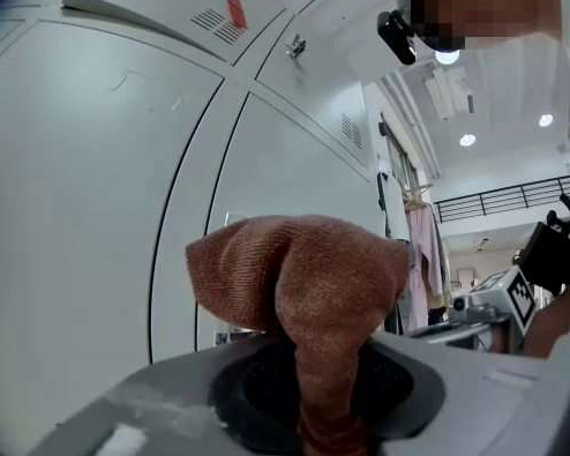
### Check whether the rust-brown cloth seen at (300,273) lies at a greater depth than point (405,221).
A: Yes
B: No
B

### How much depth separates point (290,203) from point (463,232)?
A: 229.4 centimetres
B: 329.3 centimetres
B

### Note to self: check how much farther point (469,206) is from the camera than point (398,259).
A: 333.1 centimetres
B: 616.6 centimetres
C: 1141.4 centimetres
A

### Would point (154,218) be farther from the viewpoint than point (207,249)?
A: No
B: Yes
B

